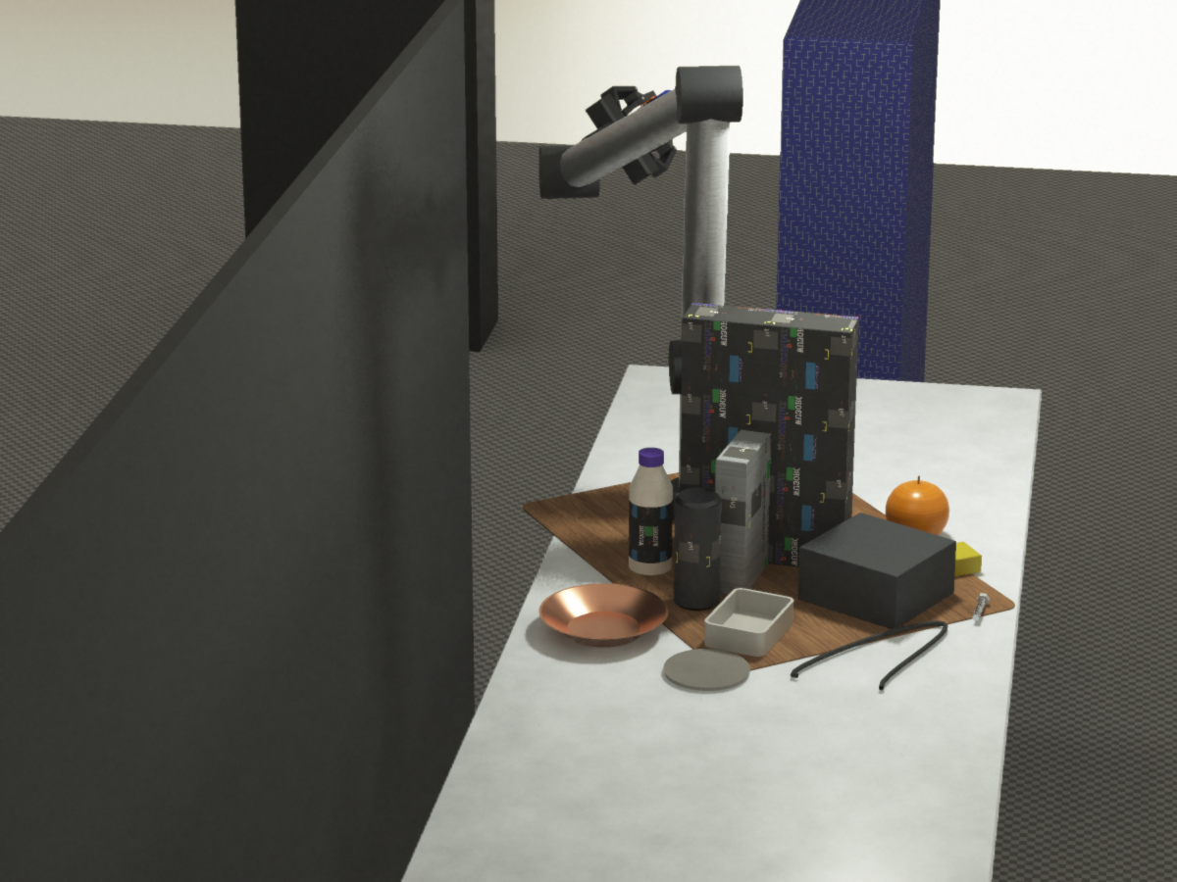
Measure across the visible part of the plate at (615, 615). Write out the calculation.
Actual span ≈ 14.4 cm
Endpoints: (539, 615), (667, 615)
Span in pixels = 667 - 539 = 128 px
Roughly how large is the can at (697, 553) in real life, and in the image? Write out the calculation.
Actual span ≈ 14.1 cm
Endpoints: (697, 488), (697, 610)
Span in pixels = 610 - 488 = 122 px
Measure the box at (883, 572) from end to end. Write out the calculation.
Actual span ≈ 18.9 cm
Endpoints: (799, 548), (952, 593)
Span in pixels = √((952 - 799)² + (593 - 548)²) = 159 px
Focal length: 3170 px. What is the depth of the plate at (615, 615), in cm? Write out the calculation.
Depth = focal length · actual span / span in pixels = 3170 · 14.4 / 128 = 356.6 cm
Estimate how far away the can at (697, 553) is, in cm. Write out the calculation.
Depth = focal length · actual span / span in pixels = 3170 · 14.1 / 122 = 366.4 cm
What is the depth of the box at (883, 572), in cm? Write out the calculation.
Depth = focal length · actual span / span in pixels = 3170 · 18.9 / 159 = 376.8 cm
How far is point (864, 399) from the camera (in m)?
4.223
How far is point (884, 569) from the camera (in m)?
3.559
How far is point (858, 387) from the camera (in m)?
4.263
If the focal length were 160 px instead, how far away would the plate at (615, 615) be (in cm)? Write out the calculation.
Depth = focal length · actual span / span in pixels = 160 · 14.4 / 128 = 18.0 cm
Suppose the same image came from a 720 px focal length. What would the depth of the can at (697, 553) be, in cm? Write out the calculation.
Depth = focal length · actual span / span in pixels = 720 · 14.1 / 122 = 83.2 cm
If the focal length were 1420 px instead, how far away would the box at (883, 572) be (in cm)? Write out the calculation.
Depth = focal length · actual span / span in pixels = 1420 · 18.9 / 159 = 168.8 cm
